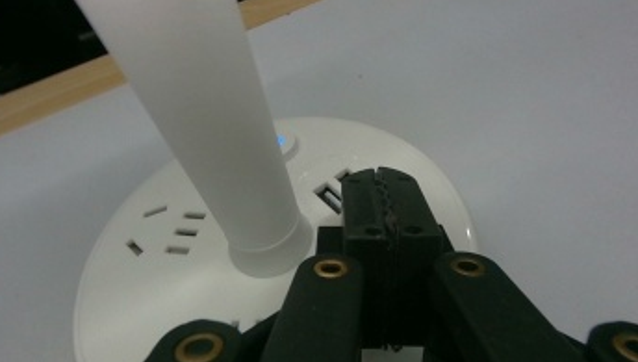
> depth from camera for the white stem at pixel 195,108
About 7.2 cm.
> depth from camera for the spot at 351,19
About 26.4 cm.
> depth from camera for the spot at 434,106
About 19.2 cm.
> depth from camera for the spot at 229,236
About 10.4 cm.
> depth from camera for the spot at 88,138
About 22.2 cm.
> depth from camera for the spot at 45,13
About 138.9 cm.
